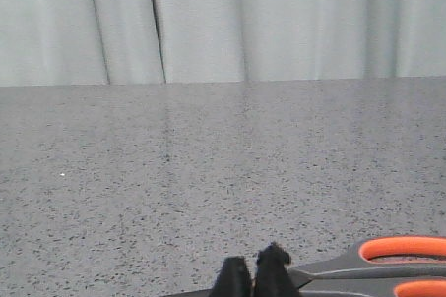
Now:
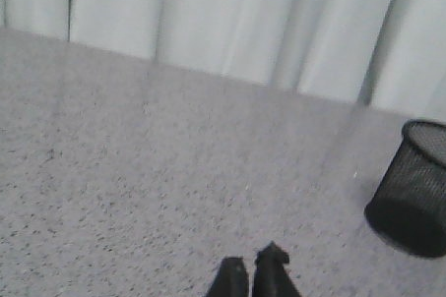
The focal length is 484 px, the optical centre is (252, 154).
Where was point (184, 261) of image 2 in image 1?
[319, 218]
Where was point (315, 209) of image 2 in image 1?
out of view
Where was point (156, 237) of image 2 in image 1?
[283, 204]
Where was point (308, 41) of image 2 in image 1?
[396, 23]
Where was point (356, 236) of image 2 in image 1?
out of view
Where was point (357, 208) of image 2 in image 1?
out of view
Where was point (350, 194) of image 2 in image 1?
out of view
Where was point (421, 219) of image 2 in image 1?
out of view
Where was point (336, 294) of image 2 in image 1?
out of view
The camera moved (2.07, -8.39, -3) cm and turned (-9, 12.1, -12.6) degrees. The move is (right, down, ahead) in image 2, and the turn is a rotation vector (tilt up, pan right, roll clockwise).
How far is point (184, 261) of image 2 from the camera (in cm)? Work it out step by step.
Same point in image 1: (319, 218)
Lens distortion: small
Without the rotation = (319, 218) rotated by (9, -12.1, 12.6) degrees = (210, 144)
Shift in y = 144 − 261 = -117 px
Pixels from centre = 144 − 154 = -10 px
Depth = (focal length × move down − pixels from centre × move ahead) / shift = (484 × (-8.39) − (-10) × (-3)) / (-117) = (-4060.76 − 30) / (-117) = -4090.76 / (-117) = 35.0 cm
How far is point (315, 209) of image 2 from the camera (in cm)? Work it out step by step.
Same point in image 1: out of view, so can't triangulate
Estimated depth ≈ 44.9 cm
